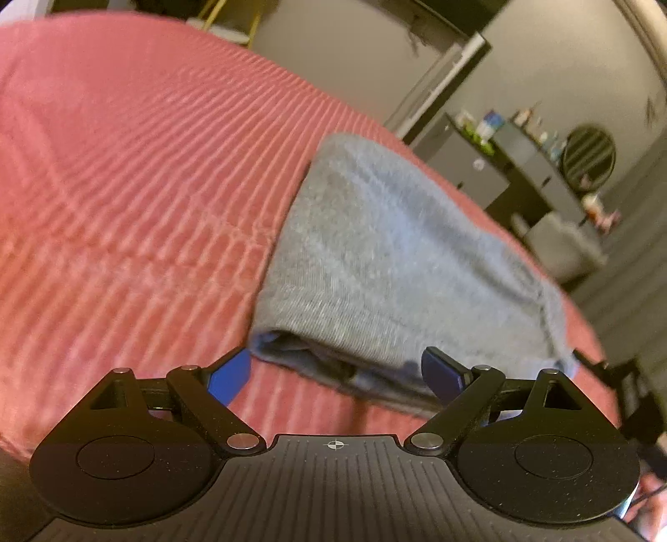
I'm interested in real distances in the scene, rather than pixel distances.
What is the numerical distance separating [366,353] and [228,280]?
0.290ft

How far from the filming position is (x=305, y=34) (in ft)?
4.683

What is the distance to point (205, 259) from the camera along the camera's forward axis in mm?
172

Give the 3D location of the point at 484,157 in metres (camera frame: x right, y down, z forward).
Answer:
(0.685, -0.560, 1.249)

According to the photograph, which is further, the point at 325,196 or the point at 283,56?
the point at 283,56

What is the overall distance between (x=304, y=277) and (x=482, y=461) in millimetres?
124

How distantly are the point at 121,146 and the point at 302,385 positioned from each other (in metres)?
0.213

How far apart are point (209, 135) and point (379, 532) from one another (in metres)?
0.291

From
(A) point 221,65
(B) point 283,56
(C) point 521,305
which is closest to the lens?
(C) point 521,305

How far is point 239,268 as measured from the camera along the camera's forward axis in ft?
0.601

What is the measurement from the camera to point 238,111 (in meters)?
0.295

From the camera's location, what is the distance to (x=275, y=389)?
15.1 cm

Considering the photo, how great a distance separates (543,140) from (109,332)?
6.292 ft

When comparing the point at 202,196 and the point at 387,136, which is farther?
the point at 387,136

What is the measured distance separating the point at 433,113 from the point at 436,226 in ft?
4.426

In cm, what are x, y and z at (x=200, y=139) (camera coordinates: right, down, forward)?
(-11.7, -12.0, 23.2)

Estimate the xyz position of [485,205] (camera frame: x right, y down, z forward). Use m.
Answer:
(0.726, -0.357, 1.369)

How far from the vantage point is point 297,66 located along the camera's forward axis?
5.127 feet

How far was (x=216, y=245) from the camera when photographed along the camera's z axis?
18.3 cm

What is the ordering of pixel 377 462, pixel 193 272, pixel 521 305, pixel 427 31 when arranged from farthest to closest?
1. pixel 427 31
2. pixel 521 305
3. pixel 193 272
4. pixel 377 462

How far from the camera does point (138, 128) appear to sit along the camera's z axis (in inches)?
7.77

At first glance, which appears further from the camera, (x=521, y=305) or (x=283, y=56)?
(x=283, y=56)

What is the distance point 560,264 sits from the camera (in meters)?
1.218
